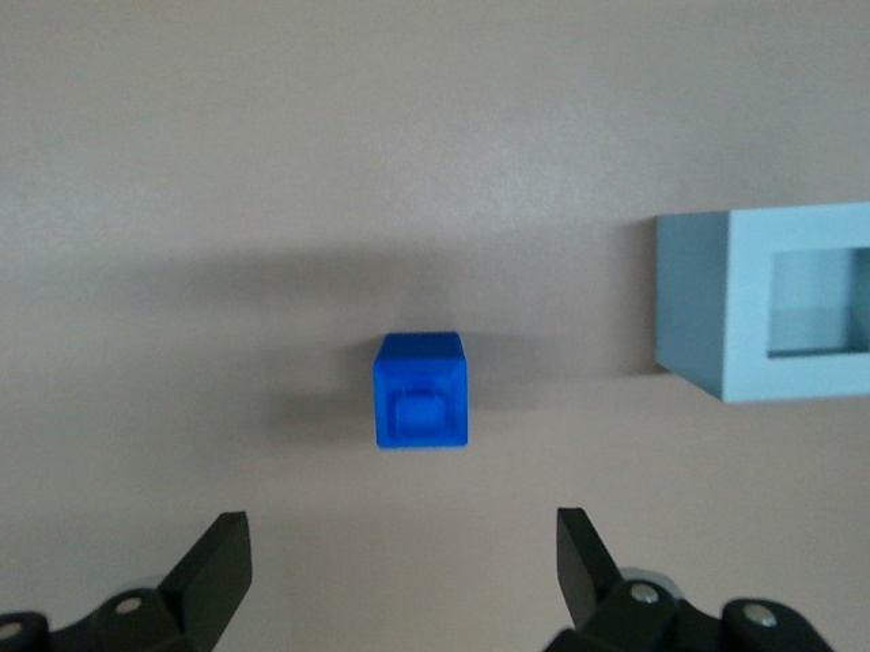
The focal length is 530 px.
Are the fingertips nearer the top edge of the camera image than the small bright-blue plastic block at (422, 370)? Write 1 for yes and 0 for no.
0.
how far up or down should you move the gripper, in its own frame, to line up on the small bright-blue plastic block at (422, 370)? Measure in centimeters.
Move 2.1 cm up.
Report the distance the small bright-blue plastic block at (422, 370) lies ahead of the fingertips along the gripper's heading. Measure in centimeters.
About 9.6 cm along the axis.
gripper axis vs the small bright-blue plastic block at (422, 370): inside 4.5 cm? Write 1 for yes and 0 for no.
1
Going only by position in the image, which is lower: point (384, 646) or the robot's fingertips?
Point (384, 646) is lower in the image.
